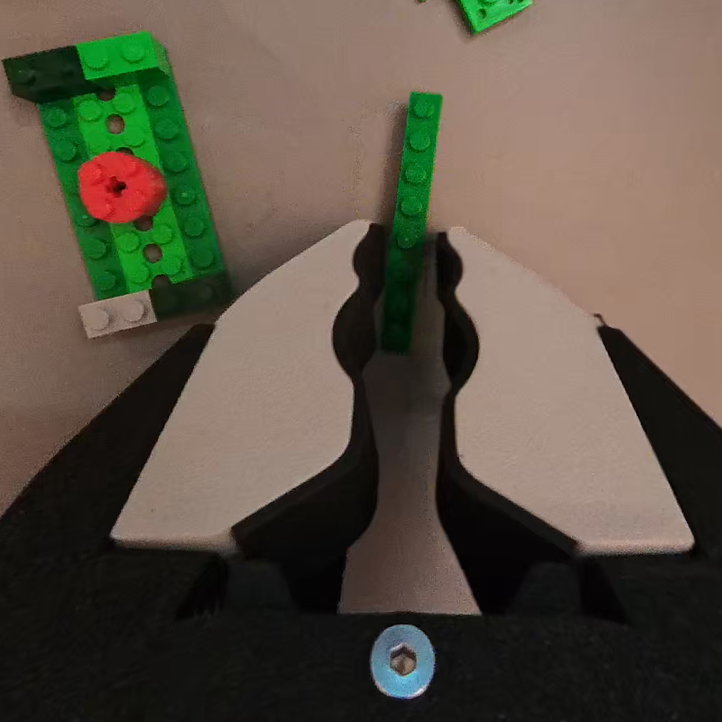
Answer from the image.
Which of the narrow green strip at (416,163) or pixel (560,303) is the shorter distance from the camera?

Pixel (560,303)

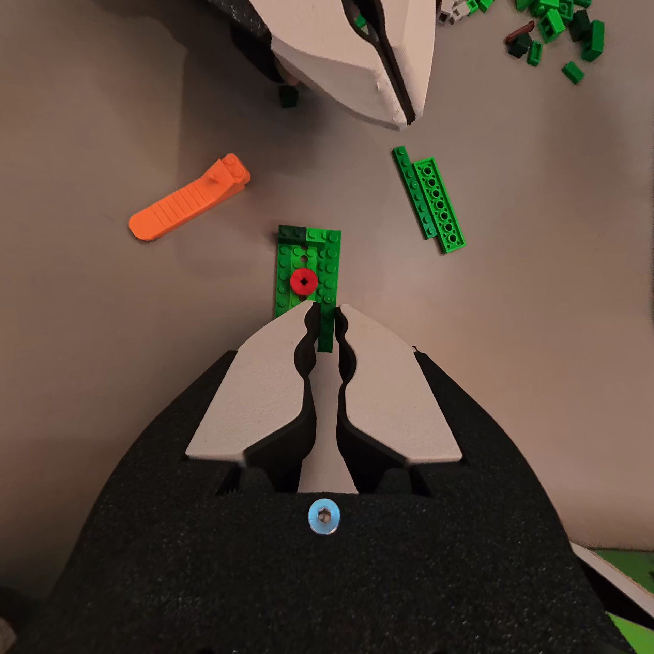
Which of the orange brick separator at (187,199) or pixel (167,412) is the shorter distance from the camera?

Pixel (167,412)

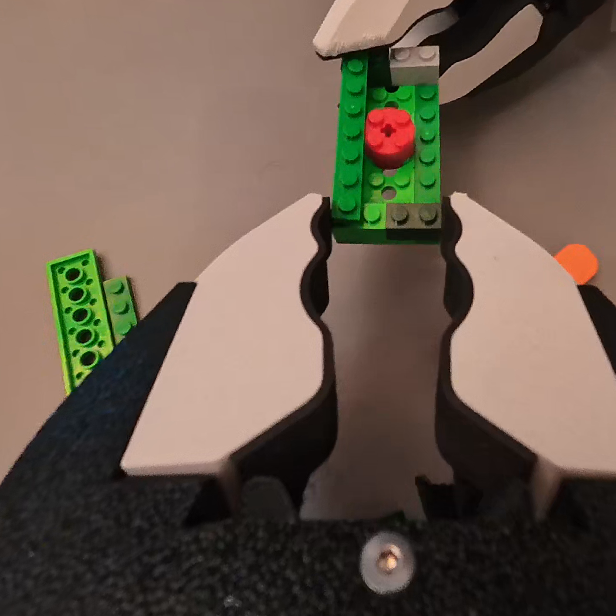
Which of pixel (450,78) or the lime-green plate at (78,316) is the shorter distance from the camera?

Pixel (450,78)

